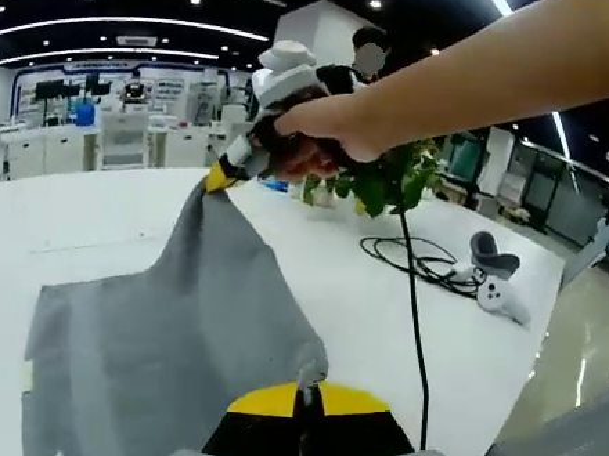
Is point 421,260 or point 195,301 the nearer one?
point 195,301

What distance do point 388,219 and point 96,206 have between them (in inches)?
34.35

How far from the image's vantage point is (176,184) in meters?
0.866

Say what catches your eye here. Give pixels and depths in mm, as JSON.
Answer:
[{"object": "towel", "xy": [157, 357], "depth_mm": 257}]

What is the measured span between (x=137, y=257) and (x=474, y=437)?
54.3 centimetres

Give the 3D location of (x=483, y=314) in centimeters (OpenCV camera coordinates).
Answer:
(35.0, 16.4, 47.8)

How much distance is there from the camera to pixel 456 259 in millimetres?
730

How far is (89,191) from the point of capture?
0.677 metres

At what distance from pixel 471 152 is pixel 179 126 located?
2553mm

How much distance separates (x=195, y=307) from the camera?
1.039 feet

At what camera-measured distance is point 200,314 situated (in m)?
0.308

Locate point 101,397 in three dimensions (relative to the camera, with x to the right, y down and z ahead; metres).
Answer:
(-0.193, 0.151, 0.190)

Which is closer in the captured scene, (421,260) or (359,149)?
(359,149)

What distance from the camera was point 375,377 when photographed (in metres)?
0.300

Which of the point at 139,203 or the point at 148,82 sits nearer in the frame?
the point at 139,203

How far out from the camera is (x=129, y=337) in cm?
27.0

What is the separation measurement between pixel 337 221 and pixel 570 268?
3.420ft

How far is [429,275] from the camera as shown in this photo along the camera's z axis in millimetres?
573
